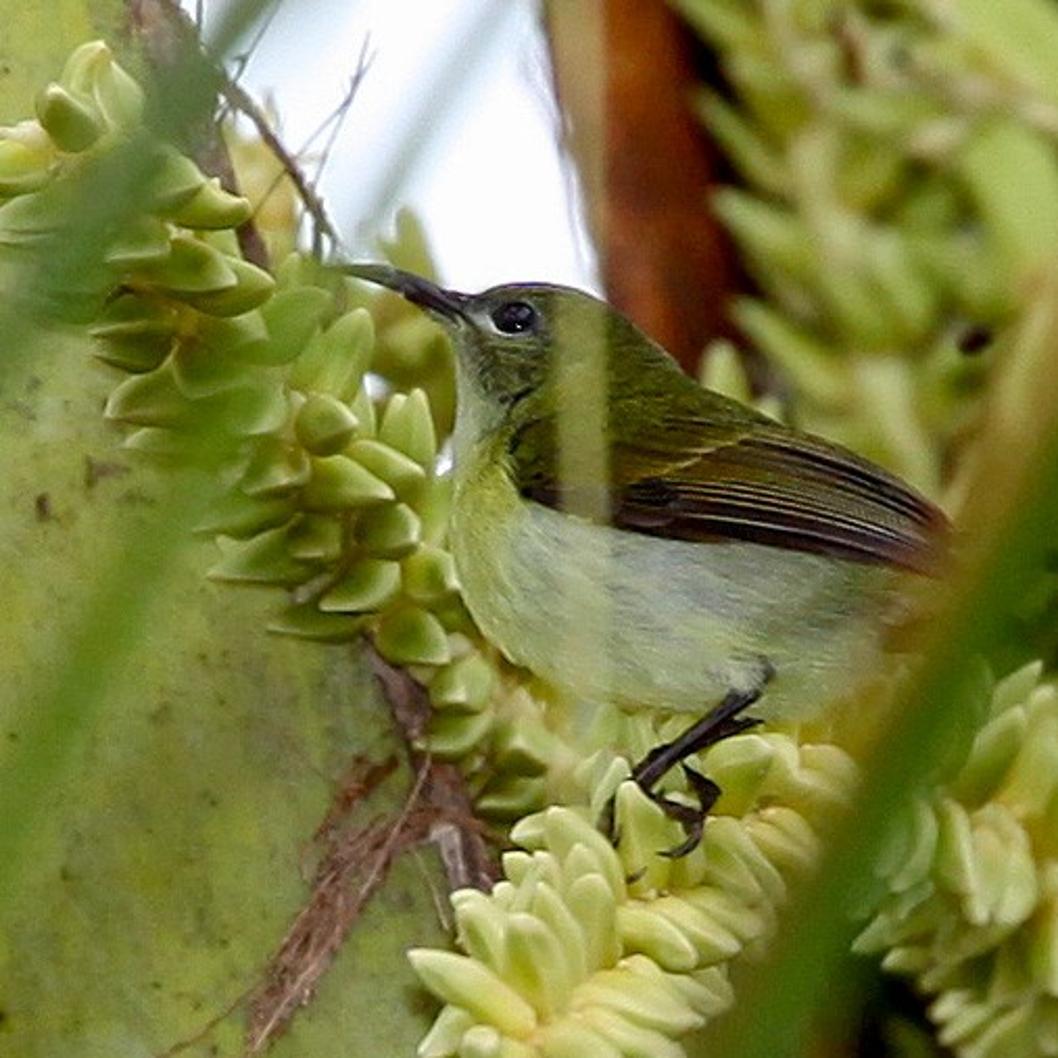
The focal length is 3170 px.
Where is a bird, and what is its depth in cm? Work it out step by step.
Location: (660, 526)
Edges: (343, 268), (848, 681)
Apparent size = sqrt((848 - 343)**2 + (681 - 268)**2) = 652 px
Actual size ~ 8.1 cm
Depth = focal length * actual size / apparent size = 3170 * 8.1 / 652 = 39.4 cm
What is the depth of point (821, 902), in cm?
18.2
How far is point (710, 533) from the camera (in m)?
0.400
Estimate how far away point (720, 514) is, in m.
0.402
